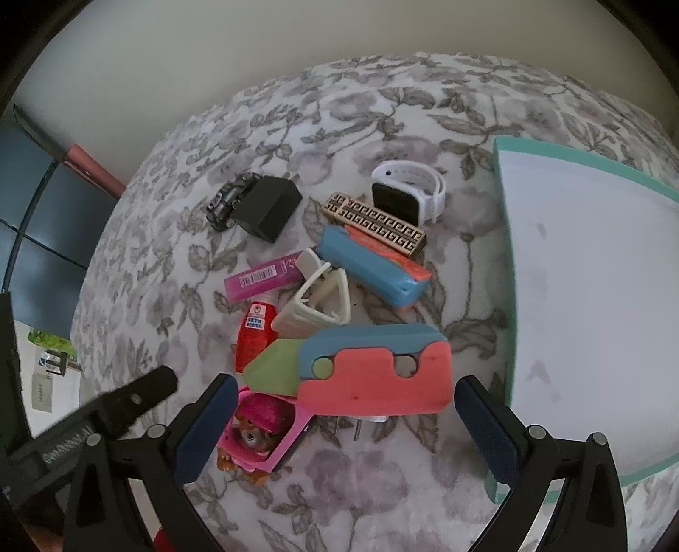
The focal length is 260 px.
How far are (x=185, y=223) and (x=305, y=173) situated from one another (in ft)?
0.572

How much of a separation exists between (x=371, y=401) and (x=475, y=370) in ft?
0.230

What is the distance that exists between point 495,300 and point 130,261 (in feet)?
1.592

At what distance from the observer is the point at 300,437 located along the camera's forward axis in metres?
0.130

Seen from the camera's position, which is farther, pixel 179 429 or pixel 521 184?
pixel 521 184

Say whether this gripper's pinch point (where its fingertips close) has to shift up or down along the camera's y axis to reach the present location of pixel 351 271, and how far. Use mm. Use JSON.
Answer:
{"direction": "up", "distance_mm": 51}

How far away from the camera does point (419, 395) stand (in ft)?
0.334

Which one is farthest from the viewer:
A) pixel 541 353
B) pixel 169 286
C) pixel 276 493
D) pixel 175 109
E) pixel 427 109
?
pixel 175 109

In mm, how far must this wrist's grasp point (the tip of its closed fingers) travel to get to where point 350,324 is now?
44

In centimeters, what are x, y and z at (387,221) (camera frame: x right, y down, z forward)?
(2.9, -5.2, 16.7)

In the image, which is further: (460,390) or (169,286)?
(169,286)

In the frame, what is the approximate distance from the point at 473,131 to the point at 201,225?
304 millimetres

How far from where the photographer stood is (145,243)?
1.039 feet

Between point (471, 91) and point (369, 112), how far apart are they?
11.6cm

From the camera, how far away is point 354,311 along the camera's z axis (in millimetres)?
170

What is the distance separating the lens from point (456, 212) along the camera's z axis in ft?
0.549

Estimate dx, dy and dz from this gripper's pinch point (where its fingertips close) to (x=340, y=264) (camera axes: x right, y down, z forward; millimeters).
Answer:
(-3, -56, 17)

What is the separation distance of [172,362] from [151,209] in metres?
0.318

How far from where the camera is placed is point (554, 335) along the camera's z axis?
0.388 ft

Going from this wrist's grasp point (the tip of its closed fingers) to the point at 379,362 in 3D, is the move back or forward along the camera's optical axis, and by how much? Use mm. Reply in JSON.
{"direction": "back", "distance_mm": 19}

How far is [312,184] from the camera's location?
0.221 m

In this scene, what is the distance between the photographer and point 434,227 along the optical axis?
170mm

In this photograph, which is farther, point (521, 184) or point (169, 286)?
point (169, 286)

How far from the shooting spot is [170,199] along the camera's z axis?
1.088 feet

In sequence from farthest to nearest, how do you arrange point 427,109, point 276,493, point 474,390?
point 427,109
point 276,493
point 474,390

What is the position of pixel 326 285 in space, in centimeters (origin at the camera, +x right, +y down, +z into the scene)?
(-1.1, -0.9, 16.0)

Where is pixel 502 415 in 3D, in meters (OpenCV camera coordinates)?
(0.054, 0.039, 0.070)
